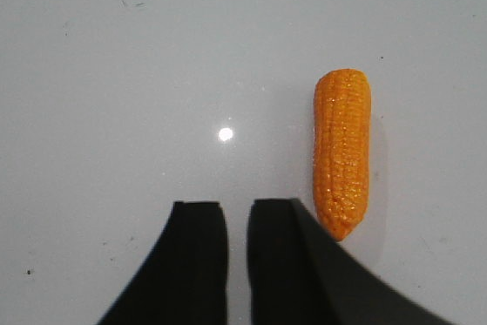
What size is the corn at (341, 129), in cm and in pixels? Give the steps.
Physical size ≈ 13.1 cm
Endpoints: (340, 240), (342, 69)
Size in pixels = √((342 − 340)² + (240 − 69)²) = 171 px
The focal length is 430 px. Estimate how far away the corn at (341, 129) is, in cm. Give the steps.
Depth = focal length × physical size / size in pixels = 430 × 13.1 / 171 = 32.9 cm
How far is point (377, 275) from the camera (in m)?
0.295
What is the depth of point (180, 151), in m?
0.380
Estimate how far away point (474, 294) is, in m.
0.277
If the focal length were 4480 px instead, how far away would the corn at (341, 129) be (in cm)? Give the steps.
Depth = focal length × physical size / size in pixels = 4480 × 13.1 / 171 = 343.2 cm
